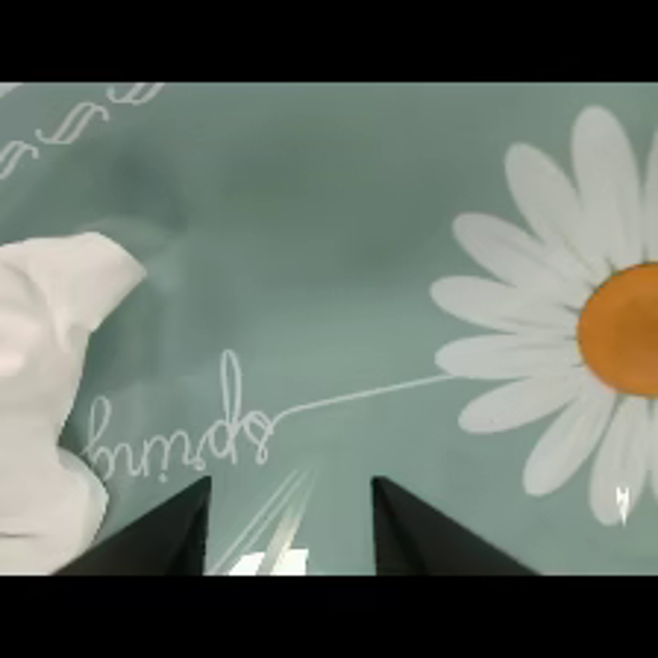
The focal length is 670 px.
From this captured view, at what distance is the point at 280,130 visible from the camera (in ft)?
0.69

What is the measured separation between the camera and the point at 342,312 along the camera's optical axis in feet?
0.74

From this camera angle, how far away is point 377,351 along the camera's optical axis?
0.23 meters

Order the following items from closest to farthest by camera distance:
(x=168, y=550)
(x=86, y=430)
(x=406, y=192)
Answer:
(x=168, y=550), (x=406, y=192), (x=86, y=430)

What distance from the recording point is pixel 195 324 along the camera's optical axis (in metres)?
0.25

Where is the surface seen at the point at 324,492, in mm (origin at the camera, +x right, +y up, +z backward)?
(15, -48, -256)

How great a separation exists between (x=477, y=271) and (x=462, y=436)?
0.06 metres

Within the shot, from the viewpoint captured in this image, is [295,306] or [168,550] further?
[295,306]

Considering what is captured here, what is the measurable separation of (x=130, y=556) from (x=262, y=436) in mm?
123

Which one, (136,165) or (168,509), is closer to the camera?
(168,509)

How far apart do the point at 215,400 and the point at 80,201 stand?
89 millimetres

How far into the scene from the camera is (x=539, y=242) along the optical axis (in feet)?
0.63

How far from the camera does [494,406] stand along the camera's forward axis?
0.22 m

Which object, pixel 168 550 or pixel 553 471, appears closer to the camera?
pixel 168 550

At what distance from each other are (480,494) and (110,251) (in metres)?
0.16

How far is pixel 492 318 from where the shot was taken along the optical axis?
0.21 meters

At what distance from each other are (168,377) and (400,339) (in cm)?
9.5

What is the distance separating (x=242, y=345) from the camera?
0.24 metres

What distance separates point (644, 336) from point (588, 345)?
0.01 metres

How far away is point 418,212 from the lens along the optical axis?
0.20 m

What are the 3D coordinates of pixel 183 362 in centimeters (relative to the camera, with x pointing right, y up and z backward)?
(-3.9, 0.1, -25.9)

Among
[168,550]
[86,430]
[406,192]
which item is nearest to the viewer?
[168,550]

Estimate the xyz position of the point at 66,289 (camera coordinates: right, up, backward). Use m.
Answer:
(-0.082, 0.028, -0.251)
